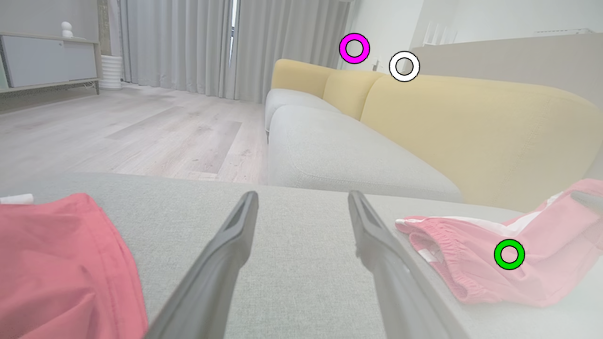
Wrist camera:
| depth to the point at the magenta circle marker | 9.1 feet |
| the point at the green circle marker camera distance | 0.9 feet |
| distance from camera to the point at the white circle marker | 5.6 feet |
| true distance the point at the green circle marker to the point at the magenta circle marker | 10.1 feet |
